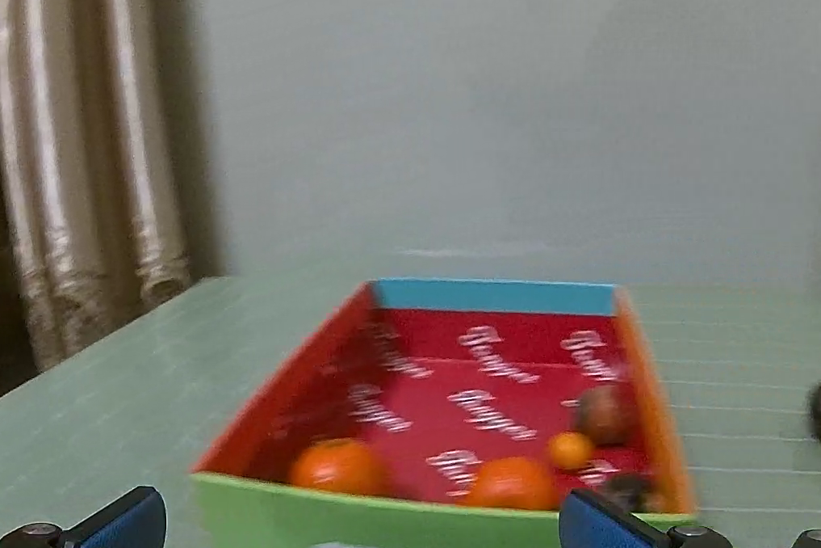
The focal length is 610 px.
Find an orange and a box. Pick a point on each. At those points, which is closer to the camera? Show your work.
Orange: pixel (340, 465), depth ≈ 24.0 cm
Box: pixel (447, 374), depth ≈ 38.8 cm
Comparison: 24.0 < 38.8
Closer to the camera: orange
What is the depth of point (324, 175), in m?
0.66
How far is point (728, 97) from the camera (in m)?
0.46
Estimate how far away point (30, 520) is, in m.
0.27
